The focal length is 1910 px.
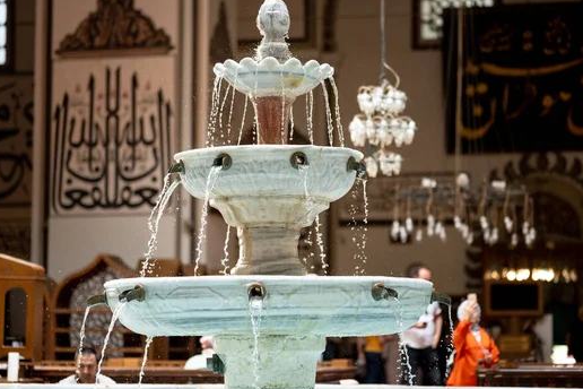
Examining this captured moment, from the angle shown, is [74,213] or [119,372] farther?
[74,213]

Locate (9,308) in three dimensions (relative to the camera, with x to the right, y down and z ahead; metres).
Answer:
(-2.68, 1.08, 18.19)

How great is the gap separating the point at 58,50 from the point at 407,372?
4.49 metres

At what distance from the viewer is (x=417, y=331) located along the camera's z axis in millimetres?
11071

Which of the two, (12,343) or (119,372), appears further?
(12,343)

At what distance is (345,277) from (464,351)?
5154mm

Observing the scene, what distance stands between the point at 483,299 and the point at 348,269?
1453mm

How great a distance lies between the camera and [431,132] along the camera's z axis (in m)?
19.7

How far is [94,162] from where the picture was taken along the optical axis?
1469 centimetres

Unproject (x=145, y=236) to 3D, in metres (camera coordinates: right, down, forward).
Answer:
(-1.11, 0.32, 14.47)

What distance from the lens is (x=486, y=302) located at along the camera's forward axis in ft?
62.0

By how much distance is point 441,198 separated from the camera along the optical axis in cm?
1724

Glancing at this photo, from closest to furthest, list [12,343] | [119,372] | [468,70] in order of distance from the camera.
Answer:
[119,372] → [12,343] → [468,70]

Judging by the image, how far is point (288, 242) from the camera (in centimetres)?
555

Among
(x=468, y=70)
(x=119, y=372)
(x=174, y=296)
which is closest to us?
(x=174, y=296)

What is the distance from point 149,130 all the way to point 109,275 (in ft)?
3.77

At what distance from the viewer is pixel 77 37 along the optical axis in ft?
48.5

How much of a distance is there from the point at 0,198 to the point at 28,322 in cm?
886

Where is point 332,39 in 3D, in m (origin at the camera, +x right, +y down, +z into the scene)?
(0.42, -1.60, 19.64)

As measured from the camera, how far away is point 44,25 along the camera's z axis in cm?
1483

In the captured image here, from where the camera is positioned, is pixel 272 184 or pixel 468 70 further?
pixel 468 70

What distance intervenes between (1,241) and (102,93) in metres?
5.22

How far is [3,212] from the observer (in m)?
19.5
